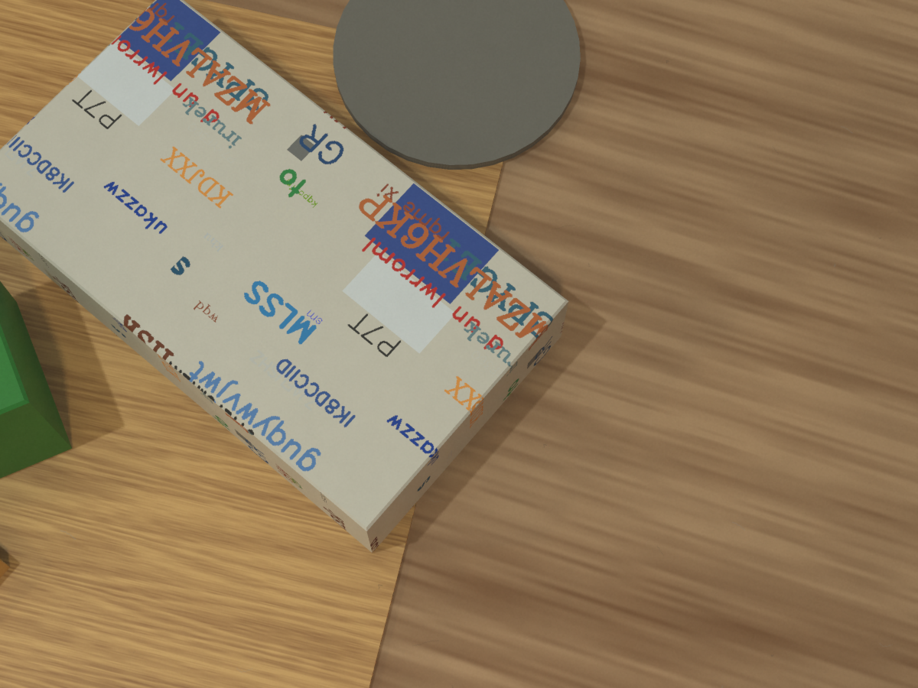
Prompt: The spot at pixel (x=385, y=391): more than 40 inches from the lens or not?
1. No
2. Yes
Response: 1. No

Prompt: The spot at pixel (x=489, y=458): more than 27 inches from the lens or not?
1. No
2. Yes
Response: 1. No

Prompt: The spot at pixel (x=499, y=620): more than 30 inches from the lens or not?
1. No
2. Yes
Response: 1. No

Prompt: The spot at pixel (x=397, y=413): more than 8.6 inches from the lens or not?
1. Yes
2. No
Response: 1. Yes

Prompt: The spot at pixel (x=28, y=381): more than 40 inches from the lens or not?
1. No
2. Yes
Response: 1. No

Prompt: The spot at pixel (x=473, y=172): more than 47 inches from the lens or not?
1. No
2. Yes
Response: 1. No

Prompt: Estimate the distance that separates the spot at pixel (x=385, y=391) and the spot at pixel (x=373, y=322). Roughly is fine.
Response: 1 inch

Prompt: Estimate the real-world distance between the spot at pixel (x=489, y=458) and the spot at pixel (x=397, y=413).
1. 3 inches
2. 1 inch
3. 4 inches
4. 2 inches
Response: 4. 2 inches

